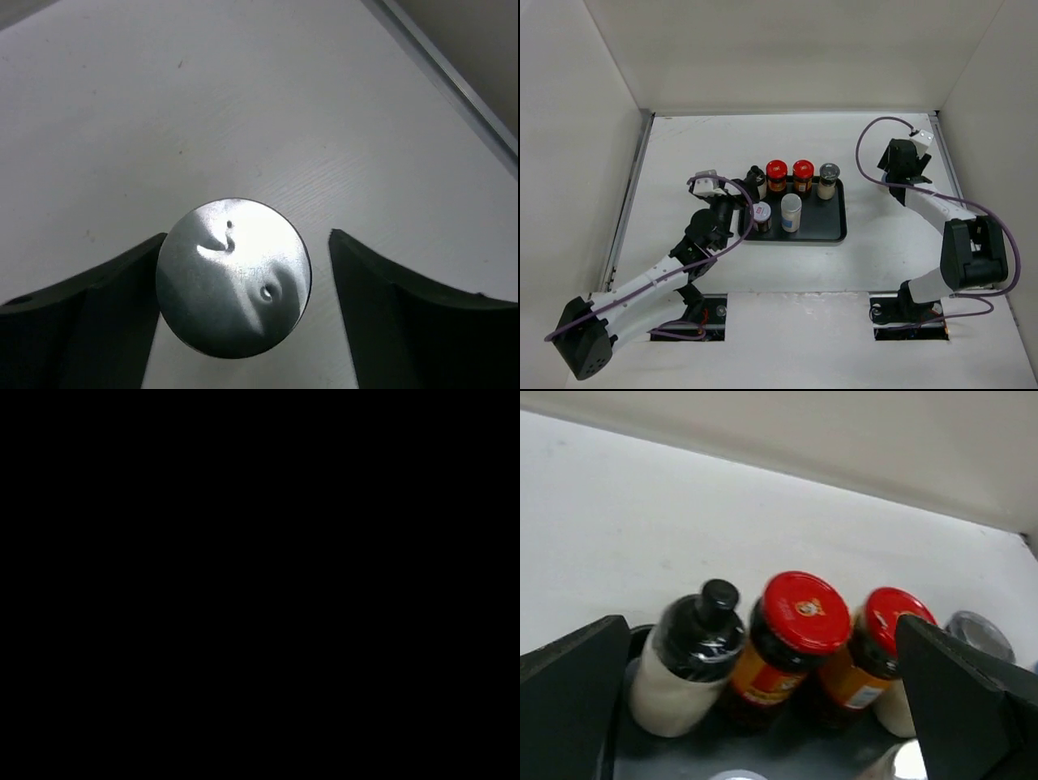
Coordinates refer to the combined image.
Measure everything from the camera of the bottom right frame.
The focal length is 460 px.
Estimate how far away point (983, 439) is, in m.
0.71
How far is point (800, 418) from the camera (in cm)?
63.7
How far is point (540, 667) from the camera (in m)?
0.10
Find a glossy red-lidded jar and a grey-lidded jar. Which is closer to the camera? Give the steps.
Glossy red-lidded jar: pixel (806, 614), depth ≈ 30.7 cm
Grey-lidded jar: pixel (980, 636), depth ≈ 37.3 cm
Depths: 30.7 < 37.3
Answer: glossy red-lidded jar
